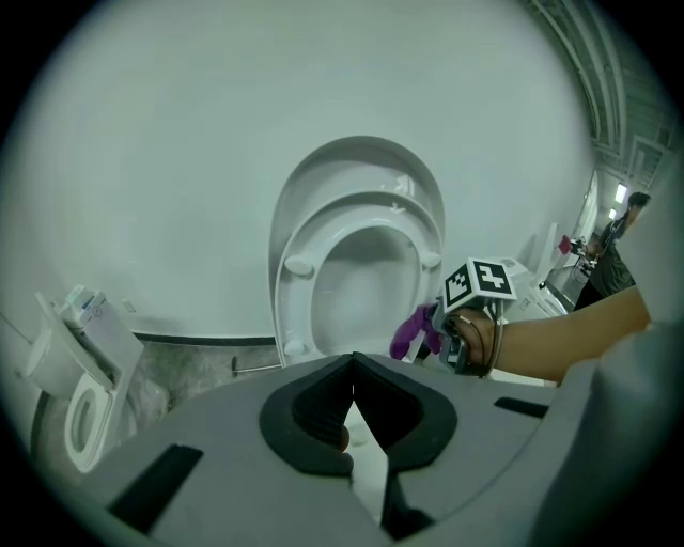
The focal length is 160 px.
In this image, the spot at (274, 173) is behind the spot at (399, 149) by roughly 213 mm.
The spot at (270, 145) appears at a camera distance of 394 mm.
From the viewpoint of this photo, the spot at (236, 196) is 452 mm away.
